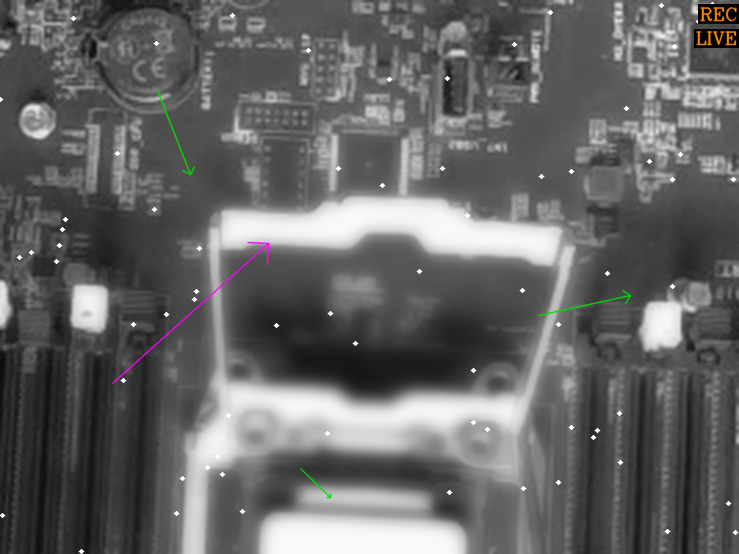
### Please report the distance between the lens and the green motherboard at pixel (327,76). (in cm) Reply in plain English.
About 23.8 centimetres from the camera.

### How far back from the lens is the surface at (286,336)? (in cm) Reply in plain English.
It's roughly 23.5 centimetres from the lens.

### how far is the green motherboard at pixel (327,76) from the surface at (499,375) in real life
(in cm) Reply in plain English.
Estimated: 7.4 centimetres.

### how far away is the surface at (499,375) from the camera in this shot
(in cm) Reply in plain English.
Approximately 23.6 centimetres.

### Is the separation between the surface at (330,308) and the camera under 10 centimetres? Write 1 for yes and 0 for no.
0

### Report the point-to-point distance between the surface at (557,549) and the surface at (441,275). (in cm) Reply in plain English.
I'd say 6.3 centimetres.

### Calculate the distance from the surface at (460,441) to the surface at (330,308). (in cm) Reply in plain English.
Around 3.9 centimetres.

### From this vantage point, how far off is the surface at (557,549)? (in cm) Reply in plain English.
About 23.5 centimetres.

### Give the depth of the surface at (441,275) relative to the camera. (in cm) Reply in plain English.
I'd estimate 23.7 centimetres.

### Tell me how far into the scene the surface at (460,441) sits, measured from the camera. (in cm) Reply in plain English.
The surface at (460,441) sits about 22.8 centimetres away.

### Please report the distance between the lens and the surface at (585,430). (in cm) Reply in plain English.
It's 23.4 centimetres away.

